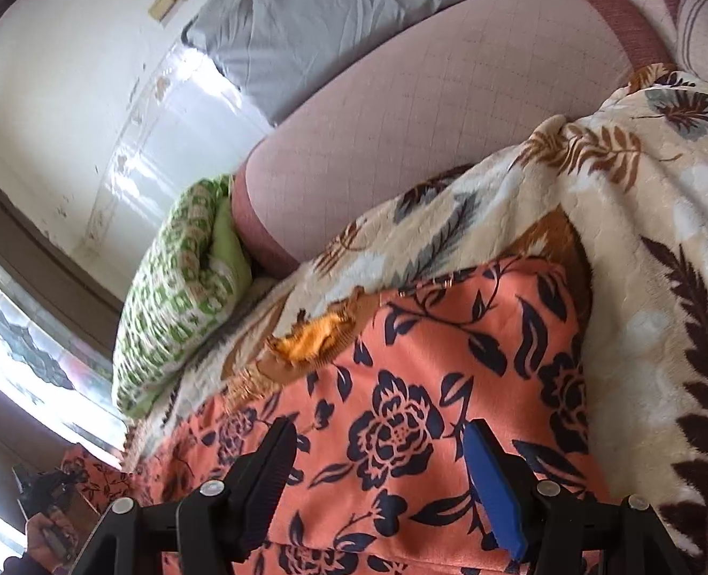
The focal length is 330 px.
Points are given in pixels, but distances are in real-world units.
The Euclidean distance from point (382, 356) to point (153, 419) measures 66.8 cm.
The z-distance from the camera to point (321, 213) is 49.1 cm.
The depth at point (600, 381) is 12.4 cm.
